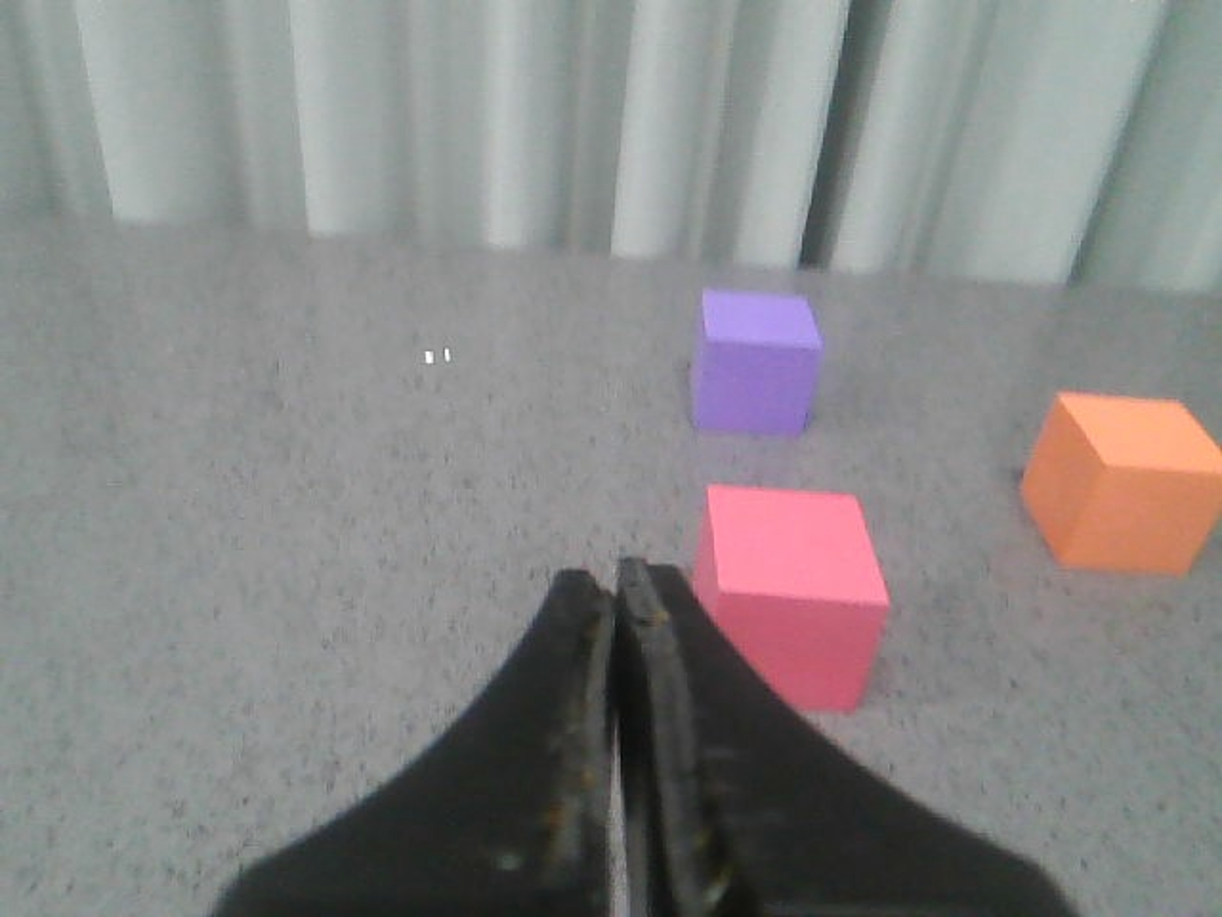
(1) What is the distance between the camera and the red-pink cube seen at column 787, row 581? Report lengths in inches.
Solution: 12.8
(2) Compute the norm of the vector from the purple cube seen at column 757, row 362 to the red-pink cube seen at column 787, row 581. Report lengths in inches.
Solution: 7.3
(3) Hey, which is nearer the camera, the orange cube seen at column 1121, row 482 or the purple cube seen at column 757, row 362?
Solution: orange cube
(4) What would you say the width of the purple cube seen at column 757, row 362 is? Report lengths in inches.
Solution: 2.5
